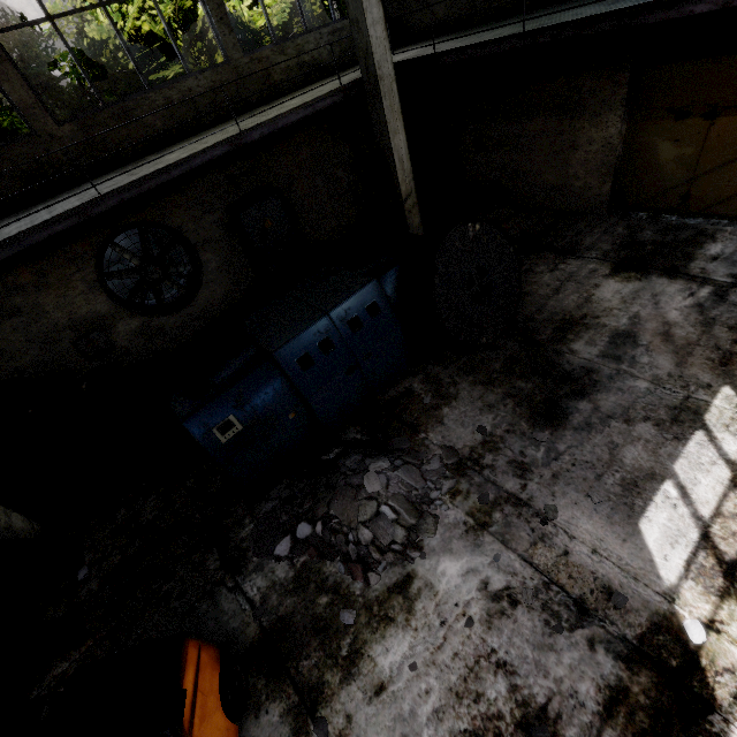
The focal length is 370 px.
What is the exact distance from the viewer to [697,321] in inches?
235

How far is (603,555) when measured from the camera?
13.4 ft

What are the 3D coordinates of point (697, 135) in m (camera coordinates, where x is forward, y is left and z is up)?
(7.16, -6.38, 4.53)

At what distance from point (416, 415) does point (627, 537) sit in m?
3.13

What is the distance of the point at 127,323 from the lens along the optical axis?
8.70m

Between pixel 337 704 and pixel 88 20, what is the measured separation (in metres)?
17.7

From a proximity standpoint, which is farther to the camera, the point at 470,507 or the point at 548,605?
the point at 470,507

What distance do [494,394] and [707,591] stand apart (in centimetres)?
325

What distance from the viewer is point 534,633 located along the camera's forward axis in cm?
377

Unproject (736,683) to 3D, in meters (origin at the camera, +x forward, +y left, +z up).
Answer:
(3.18, -3.18, -2.72)

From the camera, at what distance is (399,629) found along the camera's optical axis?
4.11 meters

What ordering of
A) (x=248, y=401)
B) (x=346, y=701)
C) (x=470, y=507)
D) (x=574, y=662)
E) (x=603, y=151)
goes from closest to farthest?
(x=574, y=662)
(x=346, y=701)
(x=470, y=507)
(x=248, y=401)
(x=603, y=151)

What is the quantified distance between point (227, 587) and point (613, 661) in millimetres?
4466

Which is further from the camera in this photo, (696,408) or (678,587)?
(696,408)

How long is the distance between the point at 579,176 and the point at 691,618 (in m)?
9.00

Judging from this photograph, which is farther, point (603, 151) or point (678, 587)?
point (603, 151)

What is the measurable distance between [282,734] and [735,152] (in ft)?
37.5

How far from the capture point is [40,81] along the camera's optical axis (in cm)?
1638

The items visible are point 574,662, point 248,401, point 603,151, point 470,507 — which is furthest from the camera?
point 603,151

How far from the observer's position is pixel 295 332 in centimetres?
554

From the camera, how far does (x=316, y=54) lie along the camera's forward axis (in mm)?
9109

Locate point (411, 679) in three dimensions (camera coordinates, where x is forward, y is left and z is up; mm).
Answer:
(3777, -443, -3193)

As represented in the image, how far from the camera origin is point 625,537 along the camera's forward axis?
4152mm
